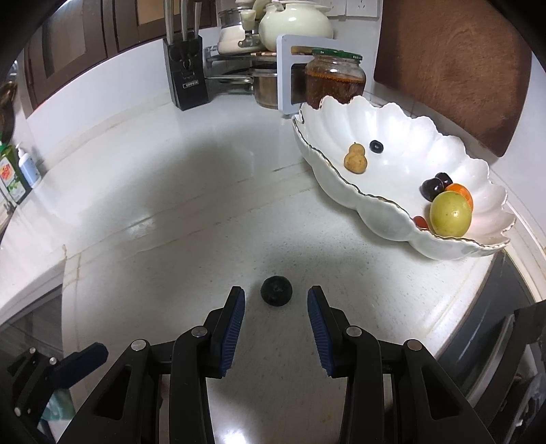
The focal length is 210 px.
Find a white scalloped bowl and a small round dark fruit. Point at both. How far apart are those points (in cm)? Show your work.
White scalloped bowl: at (412, 159), depth ≈ 25.4 cm
Small round dark fruit: at (275, 290), depth ≈ 14.1 cm
Difference across the image ≈ 25.5 cm
Depth difference = 25.4 − 14.1 = 11.3 cm
Total distance = √(difference across the image² + depth difference²) = √(25.5² + 11.3²) = 27.9 cm
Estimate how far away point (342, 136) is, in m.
0.263
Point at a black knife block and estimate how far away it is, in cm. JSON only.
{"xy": [190, 77], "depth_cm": 39.1}
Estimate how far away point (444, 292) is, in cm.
14.2
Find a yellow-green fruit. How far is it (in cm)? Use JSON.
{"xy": [450, 208], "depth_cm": 14.4}
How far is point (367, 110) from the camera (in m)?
0.262
